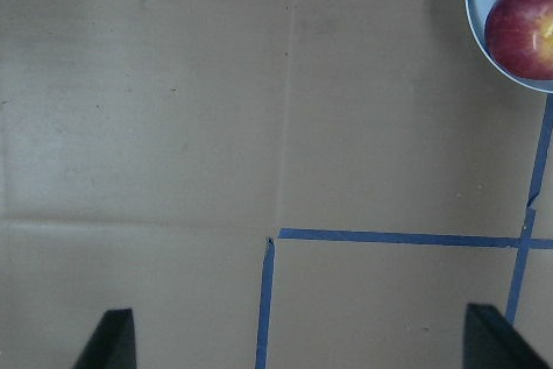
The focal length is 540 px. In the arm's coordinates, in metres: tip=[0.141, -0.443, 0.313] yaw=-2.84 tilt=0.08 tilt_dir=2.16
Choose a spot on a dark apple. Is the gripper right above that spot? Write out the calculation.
Dark apple: pixel (545, 30)
Spot straight below the gripper: (264, 128)
Offset right in the image: about 0.200 m
Offset up in the image: about 0.079 m
Image right, in the arm's axes = (cos(yaw), sin(yaw)) = (cos(-2.84), sin(-2.84)) = (-0.955, -0.297)
Image up, in the arm's axes = (-sin(yaw), cos(yaw)) = (0.297, -0.955)
Move = offset right * image right + offset up * image up = 0.200 * (-0.955, -0.297) + 0.079 * (0.297, -0.955) = (-0.168, -0.135) m
Goal = tip + move = (0.141, -0.443) + (-0.168, -0.135) = (-0.027, -0.578) m
Distance to move = sqrt((-0.168)^2 + (-0.135)^2) = 0.216 m
Lined up (within 0.02 m)? 0.216 >= 0.02, so no
